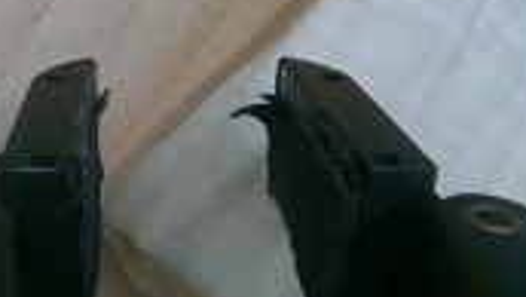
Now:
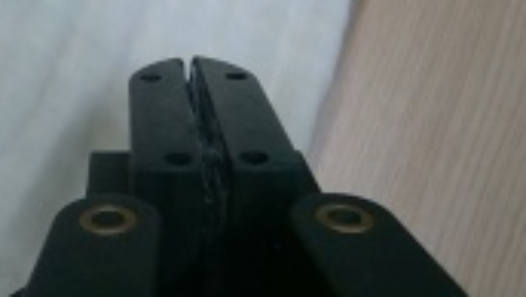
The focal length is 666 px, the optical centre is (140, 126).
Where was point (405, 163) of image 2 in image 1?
out of view
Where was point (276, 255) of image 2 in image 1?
on the gripper
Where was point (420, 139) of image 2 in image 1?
out of view
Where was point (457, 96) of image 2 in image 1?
out of view
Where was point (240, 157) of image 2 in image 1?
on the gripper
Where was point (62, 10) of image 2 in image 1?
out of view
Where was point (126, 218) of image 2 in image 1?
on the gripper
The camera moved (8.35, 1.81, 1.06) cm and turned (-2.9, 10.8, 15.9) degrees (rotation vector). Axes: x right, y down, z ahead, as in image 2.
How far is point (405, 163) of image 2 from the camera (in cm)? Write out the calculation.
Match in image 1: out of view, so can't triangulate
Depth by eye ≈ 13.8 cm
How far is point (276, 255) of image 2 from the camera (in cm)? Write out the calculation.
Match in image 1: it moves with the camera, so can't triangulate
Depth by eye ≈ 8.2 cm
